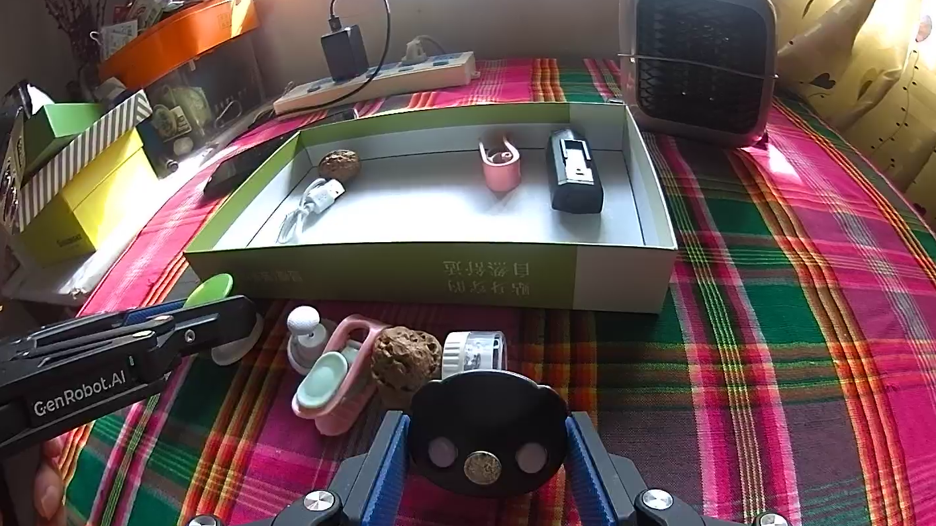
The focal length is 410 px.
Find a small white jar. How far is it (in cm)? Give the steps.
Pixel: (473, 352)
Edges: (442, 356), (505, 350)
Size in the image = √((505 - 442)² + (356 - 350)²) = 63 px
Actual size ≈ 2.0 cm
Distance from the camera = focal length · actual size / size in the image = 410 · 2.0 / 63 = 13.0 cm
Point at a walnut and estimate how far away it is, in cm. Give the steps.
Pixel: (405, 362)
Edges: (395, 400), (413, 330)
Size in the image = √((413 - 395)² + (400 - 330)²) = 72 px
Actual size ≈ 2.4 cm
Distance from the camera = focal length · actual size / size in the image = 410 · 2.4 / 72 = 13.7 cm
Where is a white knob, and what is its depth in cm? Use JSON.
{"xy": [304, 326], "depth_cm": 13.9}
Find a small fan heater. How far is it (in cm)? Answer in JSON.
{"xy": [698, 55], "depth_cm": 20.5}
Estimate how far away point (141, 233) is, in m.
0.300
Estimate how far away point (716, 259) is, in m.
0.177
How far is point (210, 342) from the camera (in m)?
0.137
